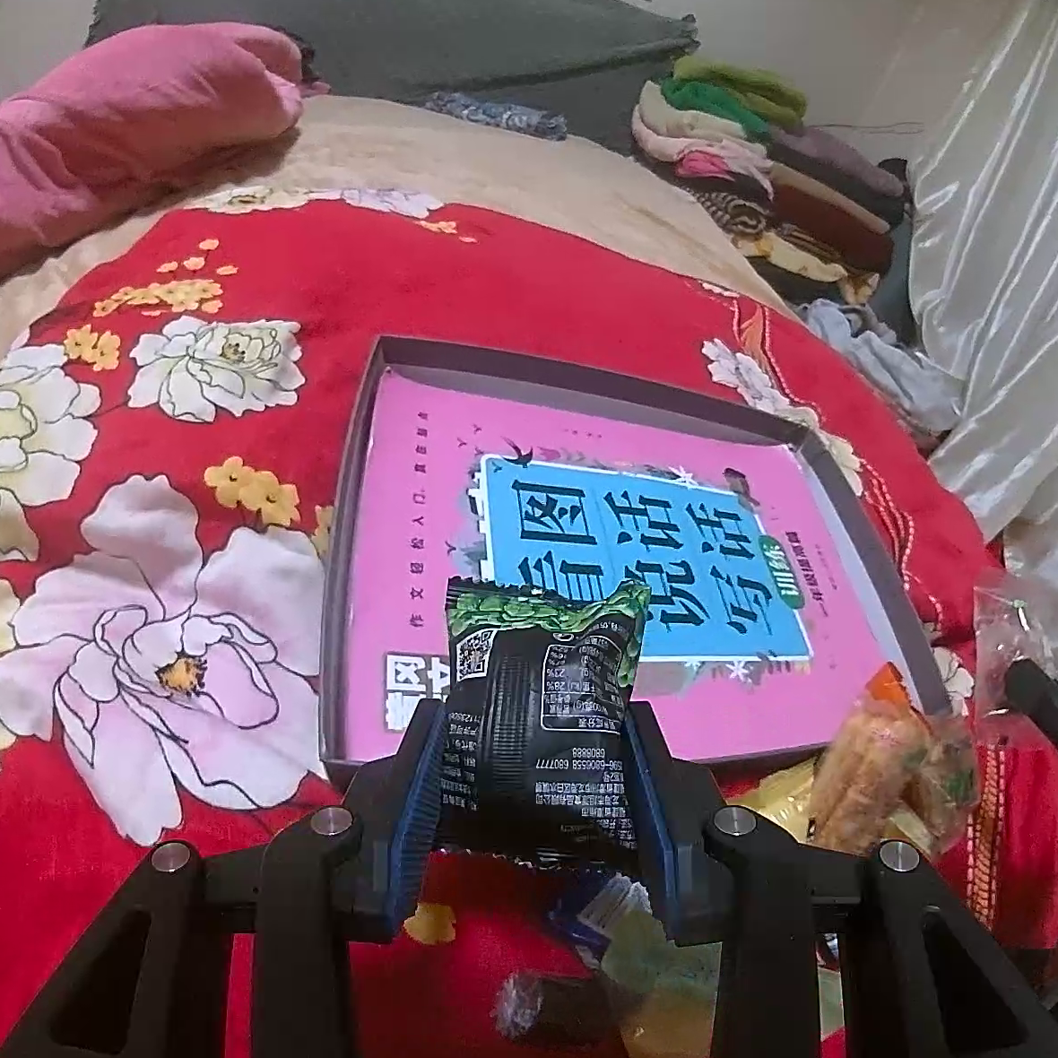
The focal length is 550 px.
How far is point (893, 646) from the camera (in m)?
0.276
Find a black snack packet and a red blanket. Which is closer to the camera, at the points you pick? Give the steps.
Black snack packet: at (542, 669), depth ≈ 10.8 cm
Red blanket: at (338, 292), depth ≈ 33.1 cm
Depths: 10.8 < 33.1
Closer: black snack packet
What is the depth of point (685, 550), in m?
0.278
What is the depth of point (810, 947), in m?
0.048
